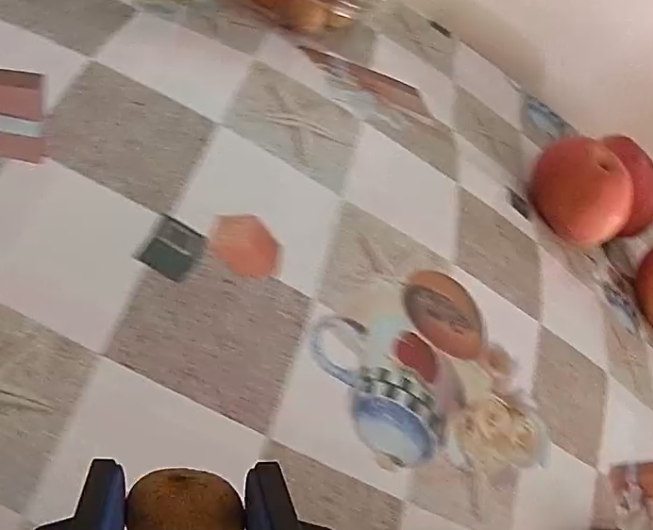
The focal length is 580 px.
Calculate the distance from the surface at (77, 102) to the surface at (70, 360).
A. 116 mm B. 164 mm C. 82 mm
A
The surface at (169, 169) and the surface at (70, 360): which of them is farther from the lens?
A. the surface at (70, 360) B. the surface at (169, 169)
B
How much distance separates the camera from the surface at (100, 1)?
A. 268 mm B. 389 mm C. 127 mm D. 184 mm
A
